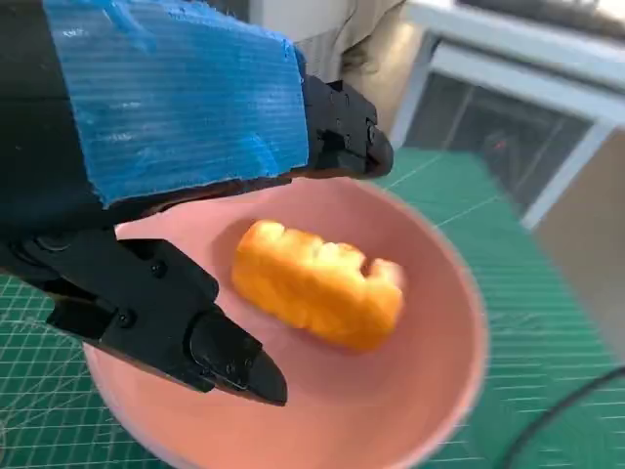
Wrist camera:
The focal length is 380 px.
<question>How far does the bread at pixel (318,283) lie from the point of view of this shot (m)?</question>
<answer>Its depth is about 0.233 m.</answer>
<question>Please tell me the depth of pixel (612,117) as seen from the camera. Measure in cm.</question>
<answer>Around 85.4 cm.</answer>
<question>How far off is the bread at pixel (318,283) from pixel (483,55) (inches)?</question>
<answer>roughly 34.7 in</answer>
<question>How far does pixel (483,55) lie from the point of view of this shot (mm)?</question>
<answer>Around 880 mm.</answer>
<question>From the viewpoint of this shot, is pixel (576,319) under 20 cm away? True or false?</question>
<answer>false</answer>
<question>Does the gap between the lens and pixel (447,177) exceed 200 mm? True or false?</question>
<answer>true</answer>
